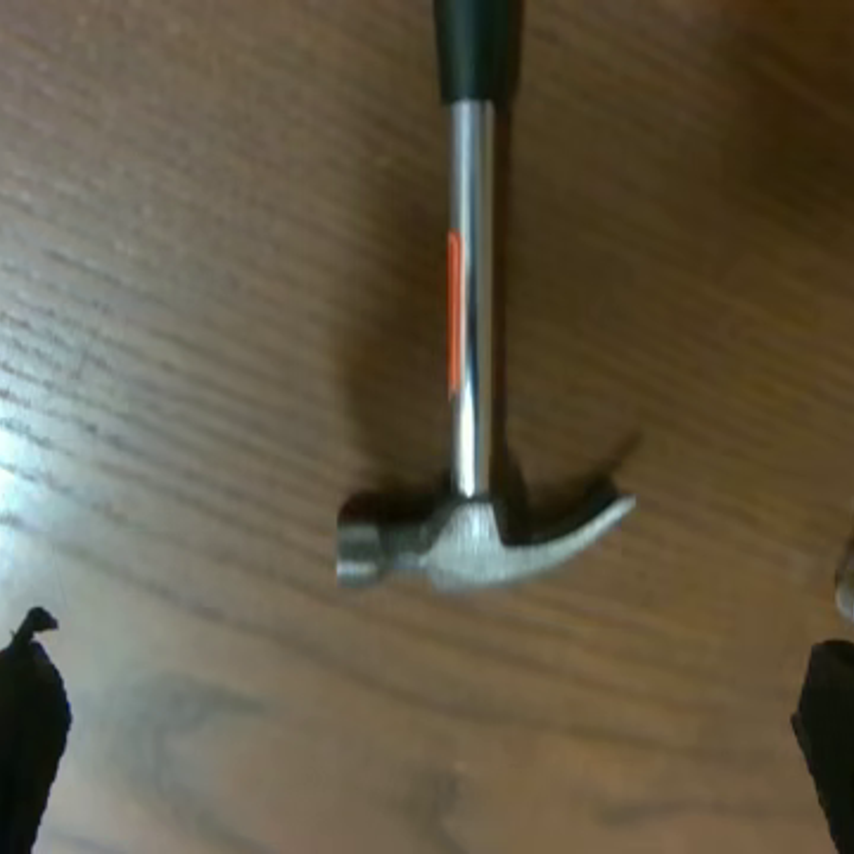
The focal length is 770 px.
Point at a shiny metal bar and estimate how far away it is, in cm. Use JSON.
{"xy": [470, 236], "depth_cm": 15.6}
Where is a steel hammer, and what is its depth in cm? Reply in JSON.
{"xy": [470, 542], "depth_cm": 16.6}
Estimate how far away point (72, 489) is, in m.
0.17
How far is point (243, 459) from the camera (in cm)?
17.0
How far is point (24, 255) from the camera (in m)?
0.15
